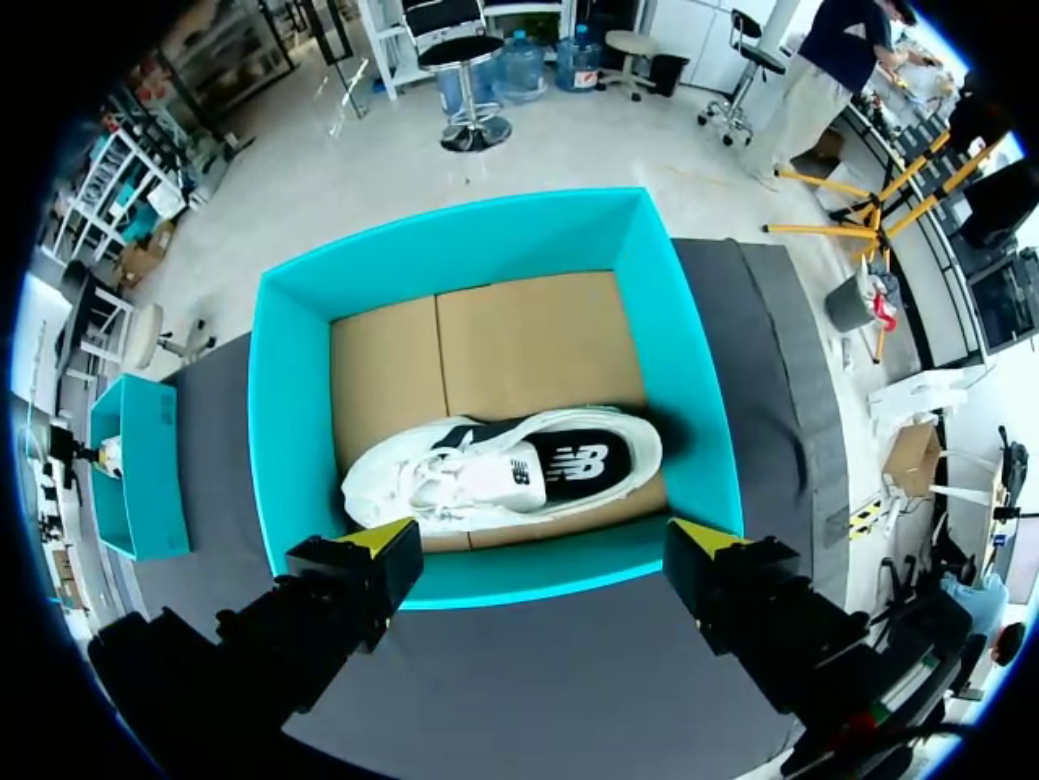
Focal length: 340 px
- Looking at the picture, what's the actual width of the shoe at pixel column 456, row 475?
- 8.2 cm
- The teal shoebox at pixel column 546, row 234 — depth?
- 29.5 cm
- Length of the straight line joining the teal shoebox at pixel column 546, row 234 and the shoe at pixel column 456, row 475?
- 22.8 cm
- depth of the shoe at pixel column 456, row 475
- 25.7 cm
